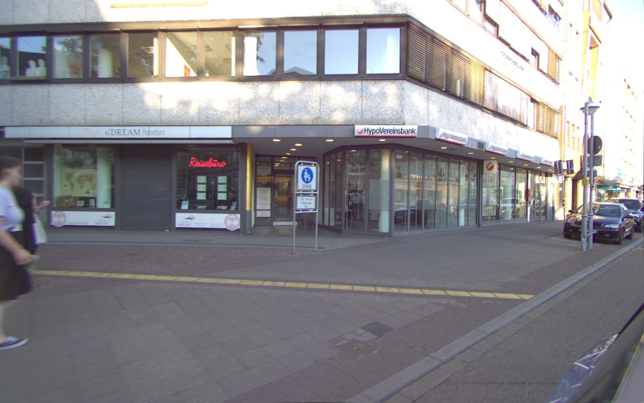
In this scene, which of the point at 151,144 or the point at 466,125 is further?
the point at 466,125

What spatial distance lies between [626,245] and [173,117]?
1537 cm

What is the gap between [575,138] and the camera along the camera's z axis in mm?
23784

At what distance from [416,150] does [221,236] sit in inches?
285

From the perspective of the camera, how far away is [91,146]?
12.6 meters

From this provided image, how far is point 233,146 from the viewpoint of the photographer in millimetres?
11992

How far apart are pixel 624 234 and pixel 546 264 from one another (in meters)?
6.72

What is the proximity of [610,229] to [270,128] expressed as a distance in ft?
39.3

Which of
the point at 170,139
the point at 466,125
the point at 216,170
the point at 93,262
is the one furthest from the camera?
the point at 216,170

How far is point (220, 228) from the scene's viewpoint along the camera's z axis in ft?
37.5

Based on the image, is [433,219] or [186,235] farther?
[433,219]

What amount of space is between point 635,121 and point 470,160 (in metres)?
49.2

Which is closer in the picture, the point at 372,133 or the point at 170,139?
the point at 372,133

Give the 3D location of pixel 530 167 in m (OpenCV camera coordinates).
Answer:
(12.20, -1.65, 19.08)

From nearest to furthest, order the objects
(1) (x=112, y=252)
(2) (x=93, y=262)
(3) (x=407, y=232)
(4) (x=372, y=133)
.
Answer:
1. (2) (x=93, y=262)
2. (1) (x=112, y=252)
3. (4) (x=372, y=133)
4. (3) (x=407, y=232)

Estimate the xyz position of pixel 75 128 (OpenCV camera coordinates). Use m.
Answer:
(-7.74, -2.13, 10.64)

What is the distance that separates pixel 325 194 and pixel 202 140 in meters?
6.10

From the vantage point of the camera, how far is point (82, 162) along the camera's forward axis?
527 inches

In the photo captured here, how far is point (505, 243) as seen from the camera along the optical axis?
994 centimetres

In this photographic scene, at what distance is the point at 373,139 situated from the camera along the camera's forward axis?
10819 mm

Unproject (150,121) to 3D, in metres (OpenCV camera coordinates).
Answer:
(-5.56, -2.43, 11.09)

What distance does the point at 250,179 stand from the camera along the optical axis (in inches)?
538

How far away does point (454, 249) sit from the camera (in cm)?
893
